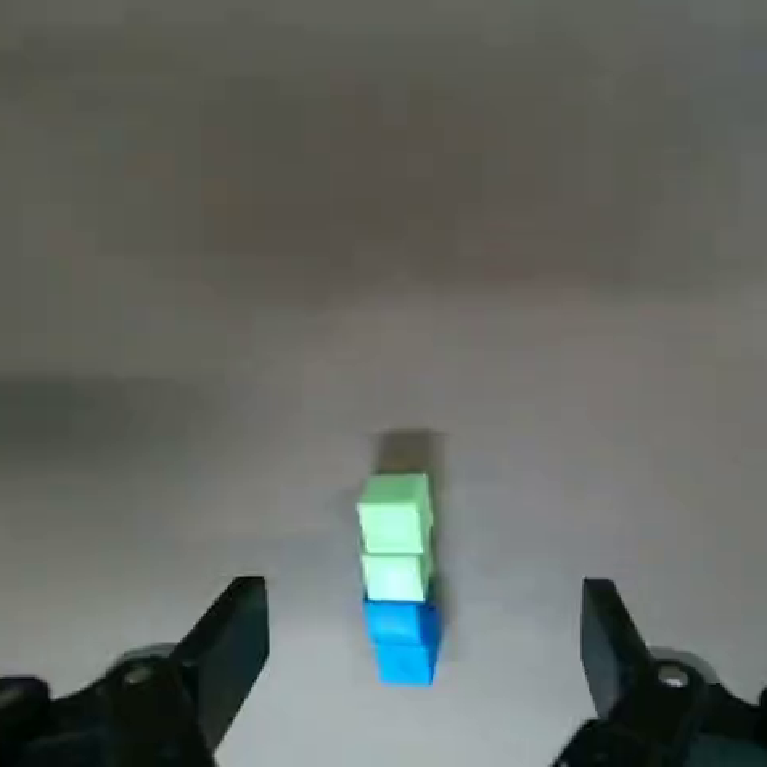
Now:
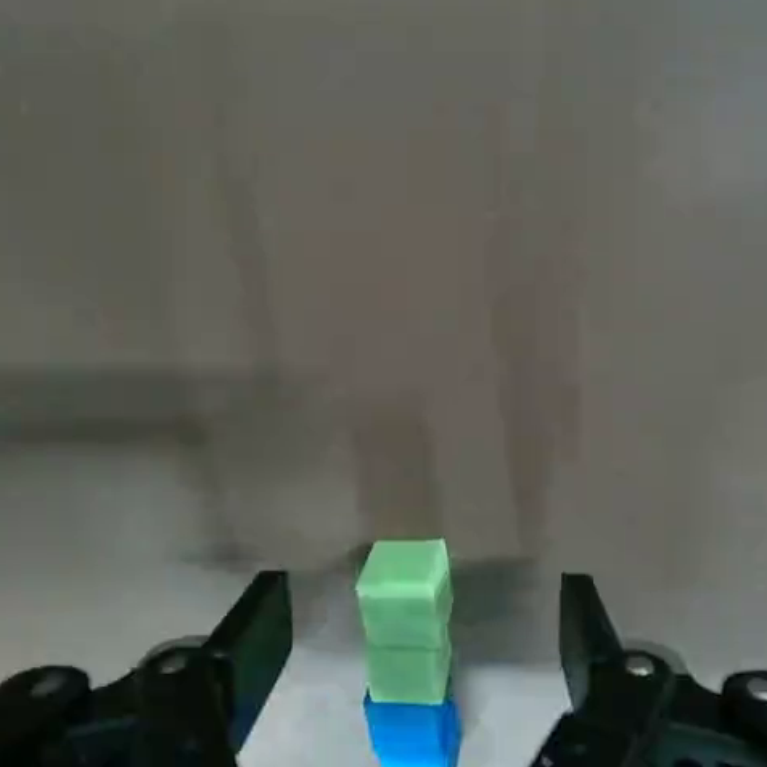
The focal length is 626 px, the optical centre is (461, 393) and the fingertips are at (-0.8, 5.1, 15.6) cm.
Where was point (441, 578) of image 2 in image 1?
[423, 500]
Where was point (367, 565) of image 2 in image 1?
[363, 492]
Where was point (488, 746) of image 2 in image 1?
[462, 648]
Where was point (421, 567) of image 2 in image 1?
[407, 492]
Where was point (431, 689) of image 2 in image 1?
[416, 587]
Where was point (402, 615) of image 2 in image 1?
[392, 528]
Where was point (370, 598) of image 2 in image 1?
[366, 516]
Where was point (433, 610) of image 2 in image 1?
[416, 523]
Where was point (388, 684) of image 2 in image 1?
[381, 584]
